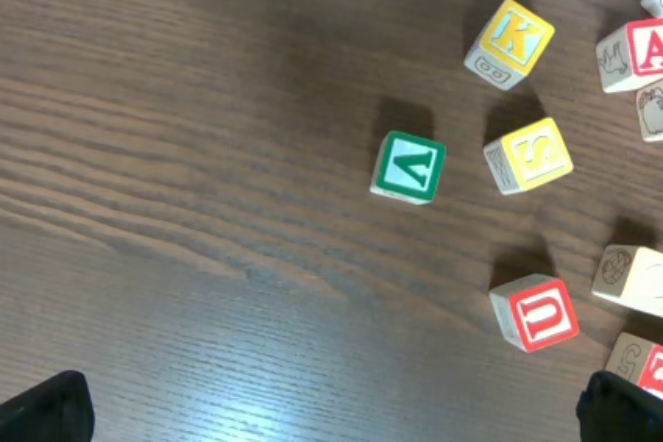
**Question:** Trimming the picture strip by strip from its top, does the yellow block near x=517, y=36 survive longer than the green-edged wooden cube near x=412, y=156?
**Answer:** No

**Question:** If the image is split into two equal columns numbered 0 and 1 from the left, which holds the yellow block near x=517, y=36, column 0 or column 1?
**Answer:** Column 1

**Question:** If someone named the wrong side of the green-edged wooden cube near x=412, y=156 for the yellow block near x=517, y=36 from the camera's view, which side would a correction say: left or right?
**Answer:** Right

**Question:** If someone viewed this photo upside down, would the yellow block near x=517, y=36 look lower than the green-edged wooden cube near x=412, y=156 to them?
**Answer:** Yes

